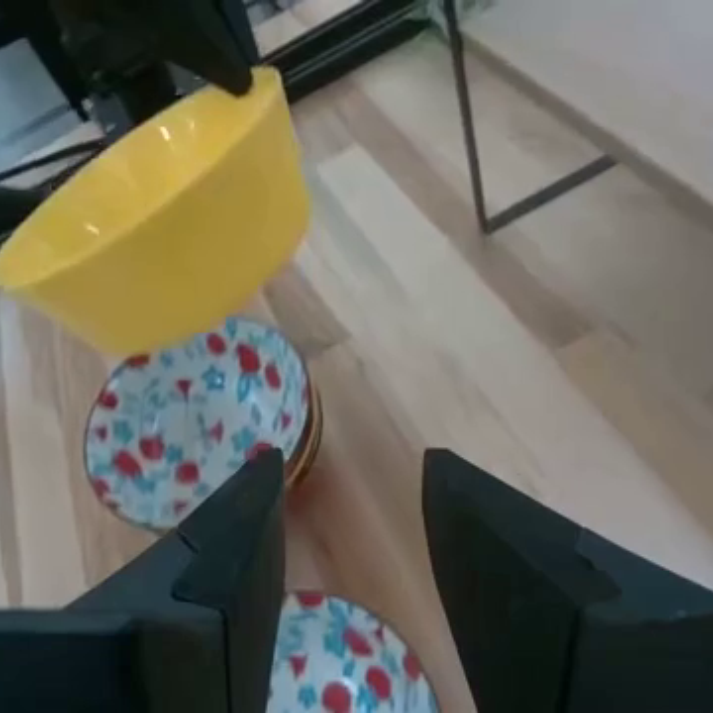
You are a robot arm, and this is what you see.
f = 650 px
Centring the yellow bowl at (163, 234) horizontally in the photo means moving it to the right.
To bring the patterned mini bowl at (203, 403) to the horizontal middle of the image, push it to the right.
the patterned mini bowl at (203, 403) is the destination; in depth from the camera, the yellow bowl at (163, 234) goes farther
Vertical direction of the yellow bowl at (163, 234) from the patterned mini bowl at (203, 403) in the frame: up
